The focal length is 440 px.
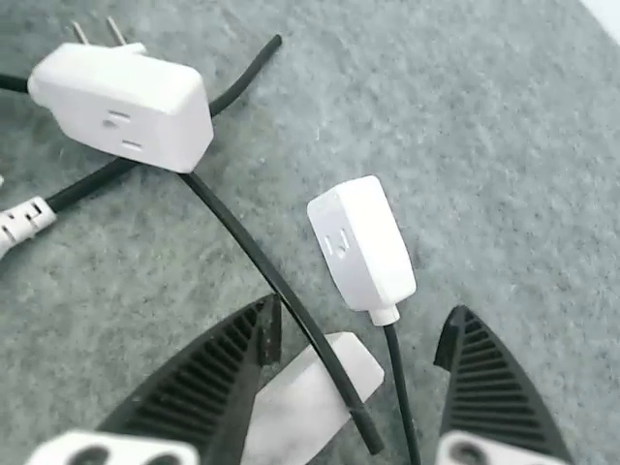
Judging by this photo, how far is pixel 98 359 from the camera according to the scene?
13.9 cm

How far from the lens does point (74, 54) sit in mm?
132

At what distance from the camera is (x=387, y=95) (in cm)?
22.2

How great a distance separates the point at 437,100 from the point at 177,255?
160 millimetres

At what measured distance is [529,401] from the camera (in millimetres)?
87

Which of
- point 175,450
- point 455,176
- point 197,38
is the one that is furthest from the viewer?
point 455,176

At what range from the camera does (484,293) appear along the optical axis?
21.3 centimetres

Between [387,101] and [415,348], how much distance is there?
12.1 cm

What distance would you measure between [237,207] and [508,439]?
0.124 metres

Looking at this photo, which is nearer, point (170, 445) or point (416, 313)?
point (170, 445)

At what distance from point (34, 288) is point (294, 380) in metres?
0.086

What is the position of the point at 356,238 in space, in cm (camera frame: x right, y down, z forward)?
(1.3, 0.2, 15.9)

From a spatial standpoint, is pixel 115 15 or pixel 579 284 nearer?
pixel 115 15

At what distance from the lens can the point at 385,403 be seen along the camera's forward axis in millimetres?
176

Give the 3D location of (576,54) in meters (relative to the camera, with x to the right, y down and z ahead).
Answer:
(0.183, -0.126, 0.310)

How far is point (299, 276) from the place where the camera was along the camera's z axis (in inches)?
6.88

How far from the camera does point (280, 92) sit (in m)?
0.195
